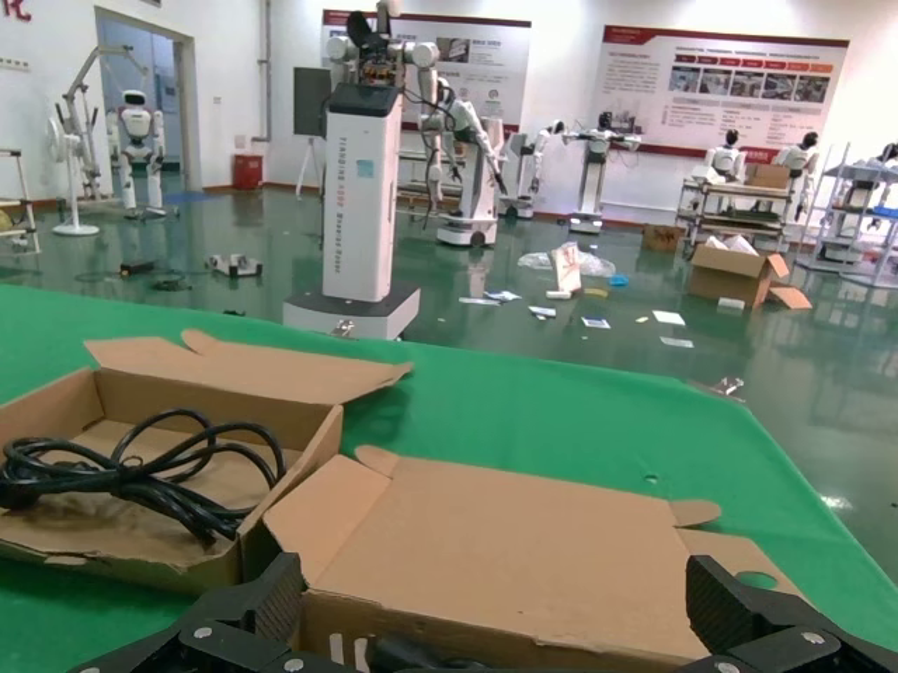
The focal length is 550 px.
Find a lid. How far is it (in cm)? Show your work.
Pixel: (226, 365)
Endpoints: (89, 341), (381, 387)
Size in pixels = √((381 − 89)² + (387 − 341)²) = 296 px
Actual size ≈ 31.3 cm
Distance = focal length × actual size ÷ size in pixels = 550 × 31.3 ÷ 296 = 58.2 cm
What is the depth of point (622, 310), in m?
3.971
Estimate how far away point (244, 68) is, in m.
6.629
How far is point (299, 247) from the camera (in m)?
4.960
